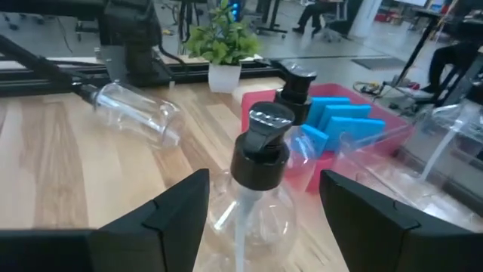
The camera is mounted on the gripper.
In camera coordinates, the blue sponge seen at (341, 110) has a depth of 17.4in.
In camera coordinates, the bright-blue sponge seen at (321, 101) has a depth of 17.8in.
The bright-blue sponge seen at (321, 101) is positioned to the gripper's right.
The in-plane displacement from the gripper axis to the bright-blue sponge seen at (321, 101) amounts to 5.4in to the right and 1.7in down.
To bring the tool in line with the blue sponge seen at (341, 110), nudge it right.
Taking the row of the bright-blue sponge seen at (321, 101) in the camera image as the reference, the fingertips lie below it.
